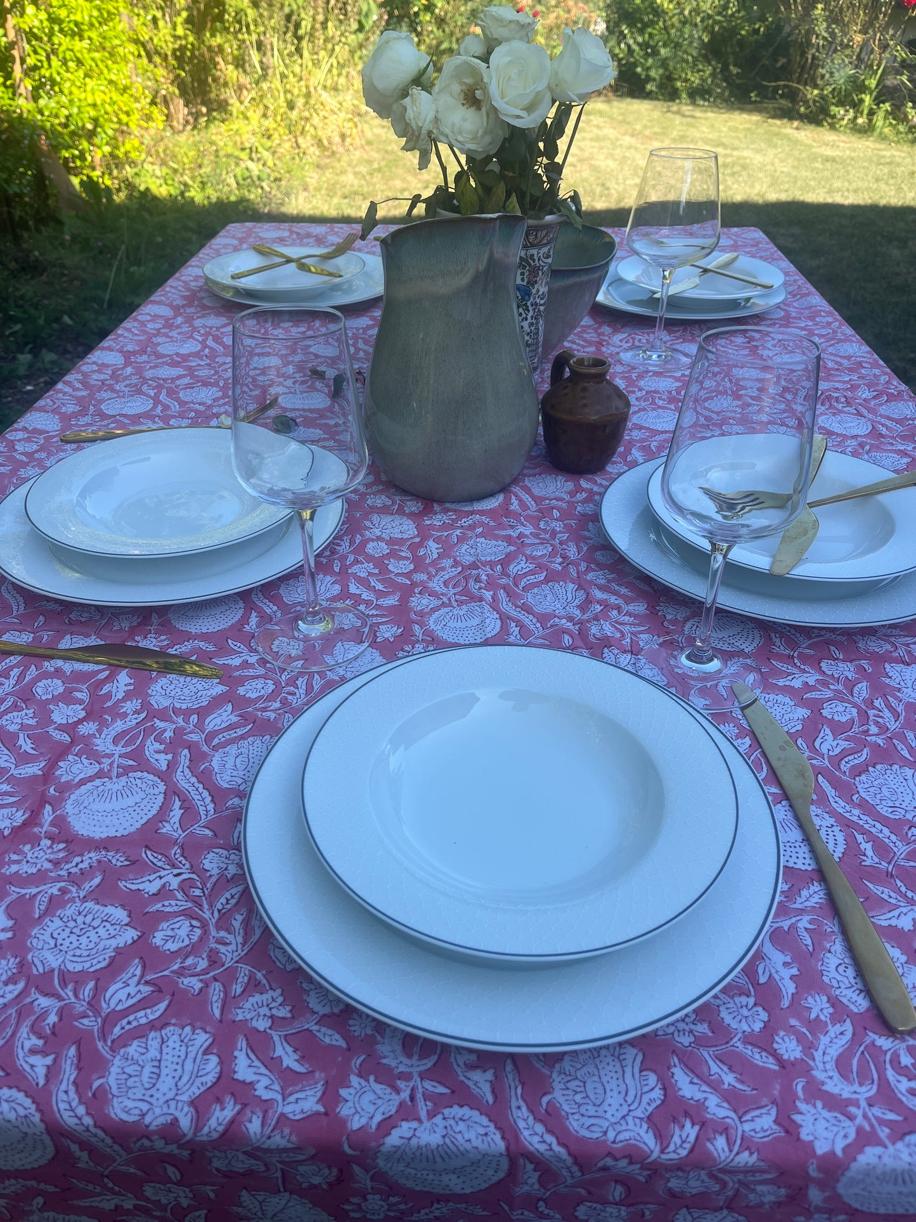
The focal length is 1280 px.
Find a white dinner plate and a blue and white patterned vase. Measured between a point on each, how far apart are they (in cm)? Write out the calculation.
White dinner plate: pixel (487, 987), depth: about 61.9 cm
Blue and white patterned vase: pixel (535, 283), depth: about 108.7 cm
Offset in the image plane: about 46.5 cm
Depth offset = 108.7 - 61.9 = 46.8 cm
Total distance = sqrt(offset in the image plane^2 + depth offset^2) = sqrt(46.5^2 + 46.8^2) = 66.0 cm
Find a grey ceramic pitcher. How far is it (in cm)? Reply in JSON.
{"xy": [451, 361], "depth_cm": 94.6}
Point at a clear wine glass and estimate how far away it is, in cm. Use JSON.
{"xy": [732, 466], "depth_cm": 79.6}
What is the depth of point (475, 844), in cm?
69.4
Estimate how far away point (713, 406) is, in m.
0.78
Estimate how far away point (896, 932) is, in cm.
66.5
